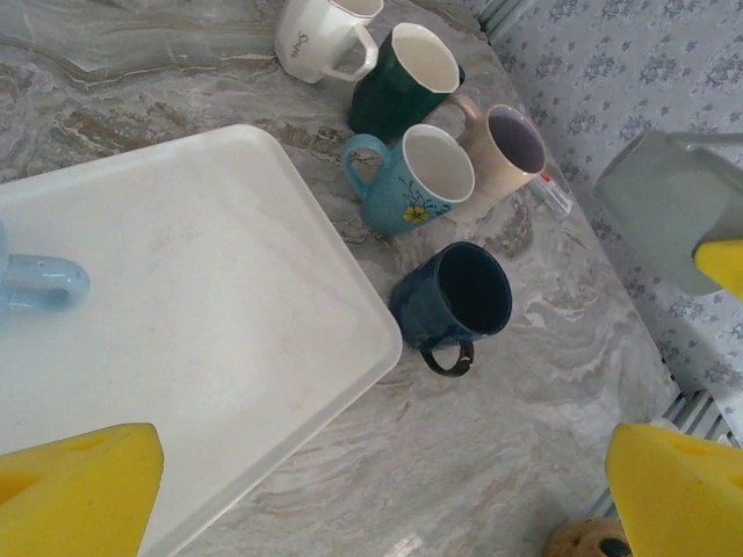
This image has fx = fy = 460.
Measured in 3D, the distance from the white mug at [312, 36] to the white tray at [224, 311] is 10.9 in.
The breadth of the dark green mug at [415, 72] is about 2.8 in.
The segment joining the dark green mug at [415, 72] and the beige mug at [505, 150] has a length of 5.1 in.
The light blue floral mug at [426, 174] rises 4.1 in from the table.
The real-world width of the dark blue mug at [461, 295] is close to 4.5 in.
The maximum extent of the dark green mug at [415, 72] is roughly 5.0 in.
